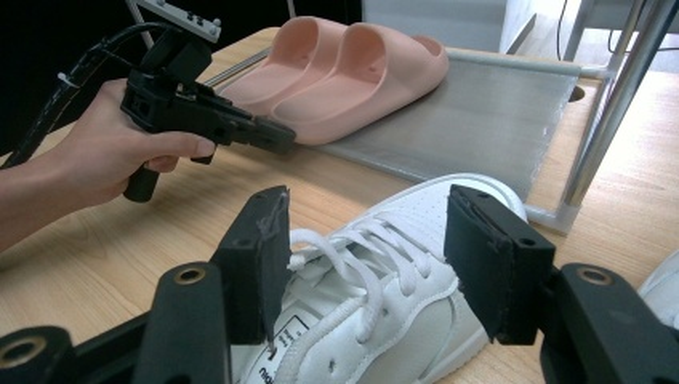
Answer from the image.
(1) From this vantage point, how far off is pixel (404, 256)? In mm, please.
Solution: Roughly 163 mm.
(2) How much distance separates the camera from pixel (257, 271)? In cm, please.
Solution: Roughly 7.3 cm.
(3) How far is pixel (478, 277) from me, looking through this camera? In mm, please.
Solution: Roughly 82 mm.
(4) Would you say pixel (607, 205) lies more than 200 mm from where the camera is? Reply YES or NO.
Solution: YES.
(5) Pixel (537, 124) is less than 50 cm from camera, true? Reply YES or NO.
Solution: YES.
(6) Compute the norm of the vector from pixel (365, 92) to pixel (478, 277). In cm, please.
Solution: Roughly 31.5 cm.
